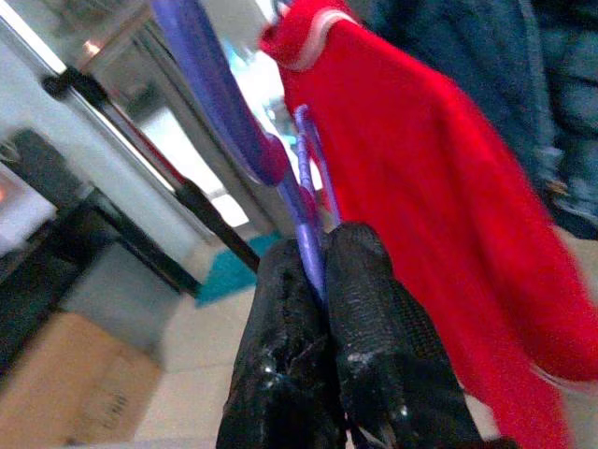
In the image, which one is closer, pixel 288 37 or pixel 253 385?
pixel 253 385

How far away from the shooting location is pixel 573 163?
1.038 feet

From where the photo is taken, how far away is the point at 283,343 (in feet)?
0.197

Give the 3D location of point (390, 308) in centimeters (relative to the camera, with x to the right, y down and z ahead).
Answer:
(1.4, 1.4, 6.2)

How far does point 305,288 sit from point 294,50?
262 millimetres

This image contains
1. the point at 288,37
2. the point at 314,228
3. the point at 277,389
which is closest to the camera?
the point at 277,389

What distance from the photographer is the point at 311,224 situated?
3.26 inches

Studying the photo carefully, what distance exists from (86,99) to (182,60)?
1.379ft

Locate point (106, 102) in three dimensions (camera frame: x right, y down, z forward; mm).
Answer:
(-223, -135, 418)

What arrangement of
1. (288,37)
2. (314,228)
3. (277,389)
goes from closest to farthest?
1. (277,389)
2. (314,228)
3. (288,37)

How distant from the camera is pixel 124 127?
443 mm

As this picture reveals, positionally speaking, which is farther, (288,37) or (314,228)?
(288,37)

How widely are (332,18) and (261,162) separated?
22.7cm

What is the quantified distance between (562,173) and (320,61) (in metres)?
0.227

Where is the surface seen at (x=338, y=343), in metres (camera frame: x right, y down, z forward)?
(0.006, 0.020, 0.061)

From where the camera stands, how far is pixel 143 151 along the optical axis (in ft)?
1.525

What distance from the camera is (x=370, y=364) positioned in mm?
55

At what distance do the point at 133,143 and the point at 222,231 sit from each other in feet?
0.539

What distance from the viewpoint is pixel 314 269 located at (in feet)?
0.247

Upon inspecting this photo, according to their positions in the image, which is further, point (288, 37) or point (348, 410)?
point (288, 37)

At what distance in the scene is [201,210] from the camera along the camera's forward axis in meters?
0.517

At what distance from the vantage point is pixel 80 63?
38.2 centimetres
